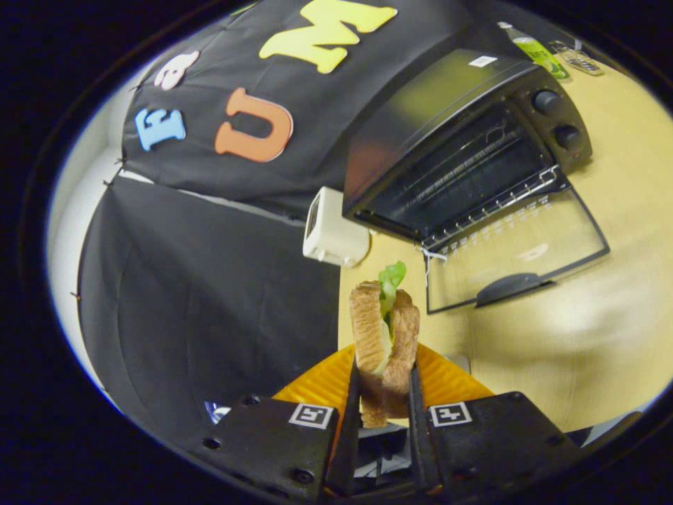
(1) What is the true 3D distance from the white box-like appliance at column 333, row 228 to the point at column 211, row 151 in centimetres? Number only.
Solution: 68.0
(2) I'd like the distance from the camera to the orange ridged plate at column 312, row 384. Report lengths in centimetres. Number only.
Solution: 8.8
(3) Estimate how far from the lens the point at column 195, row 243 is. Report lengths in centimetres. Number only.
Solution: 82.0
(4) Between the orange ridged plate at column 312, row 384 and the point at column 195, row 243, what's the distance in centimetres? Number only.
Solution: 94.9
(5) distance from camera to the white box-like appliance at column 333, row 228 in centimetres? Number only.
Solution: 52.5
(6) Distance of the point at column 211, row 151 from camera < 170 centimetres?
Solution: Yes
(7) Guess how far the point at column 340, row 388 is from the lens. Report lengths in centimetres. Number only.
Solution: 8.5
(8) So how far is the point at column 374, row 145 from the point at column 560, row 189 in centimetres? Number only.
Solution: 25.8
